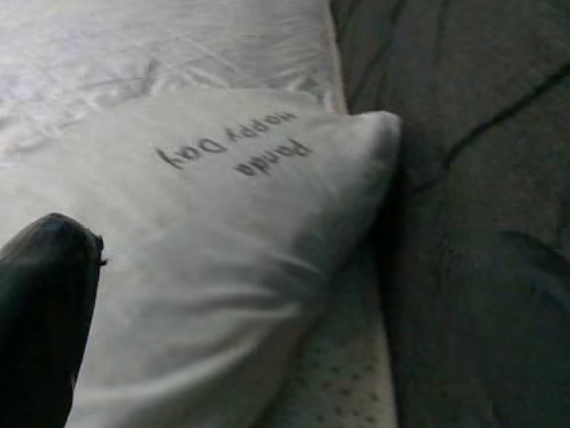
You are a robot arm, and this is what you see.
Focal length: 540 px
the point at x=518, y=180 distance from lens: 33.4 centimetres
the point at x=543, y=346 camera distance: 8.1 centimetres
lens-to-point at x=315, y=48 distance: 109.5 centimetres
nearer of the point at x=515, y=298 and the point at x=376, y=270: the point at x=515, y=298
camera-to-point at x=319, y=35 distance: 114.9 centimetres
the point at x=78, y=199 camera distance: 38.8 centimetres
